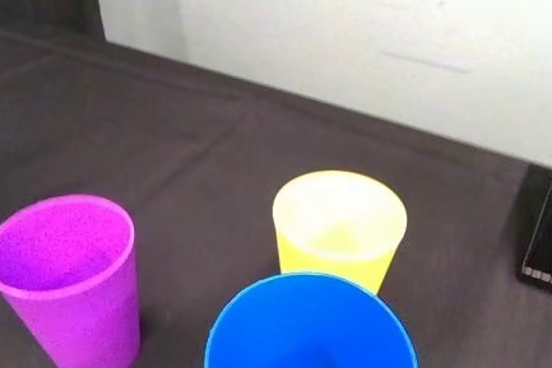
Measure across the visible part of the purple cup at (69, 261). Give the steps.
True size ≈ 9.2 cm
Opposite edges: (27, 207), (138, 349)
Size in pixels = √((138 − 27)² + (349 − 207)²) = 180 px
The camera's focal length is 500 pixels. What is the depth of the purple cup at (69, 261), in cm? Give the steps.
Depth = focal length × true size / size in pixels = 500 × 9.2 / 180 = 25.6 cm
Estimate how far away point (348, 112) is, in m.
0.48
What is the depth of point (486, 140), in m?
0.71
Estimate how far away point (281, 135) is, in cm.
44.8
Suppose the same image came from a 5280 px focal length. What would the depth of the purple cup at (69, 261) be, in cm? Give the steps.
Depth = focal length × true size / size in pixels = 5280 × 9.2 / 180 = 269.9 cm
